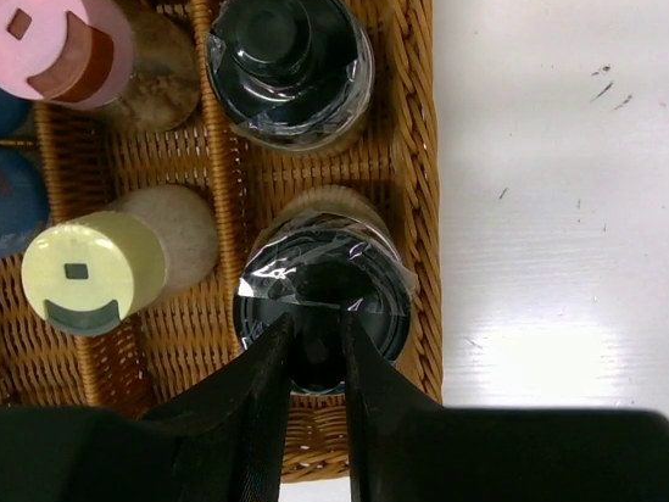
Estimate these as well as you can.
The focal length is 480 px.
Operator: How much extra depth does the spot at 401,95 have over the spot at 243,296? Reply in plain English.
Robot: By about 5.8 centimeters.
Operator: How much extra depth does the spot at 622,290 have over the spot at 271,82? Reply in plain English.
Robot: By about 14.6 centimeters.
Operator: Distance of the spot at 492,235 from the lens? Reply in plain English.
Robot: The depth is 29.6 centimeters.
Operator: What's the distance from my viewpoint to the spot at 639,221? Reply in plain English.
Robot: Approximately 29.0 centimeters.
Operator: Under 20 centimeters from the camera, the spot at 570,205? Write 1 for yes and 0 for no.
Robot: 0
Operator: The spot at 622,290 to the spot at 639,221, how far? Reply in plain English.
Robot: I get 4.5 centimeters.
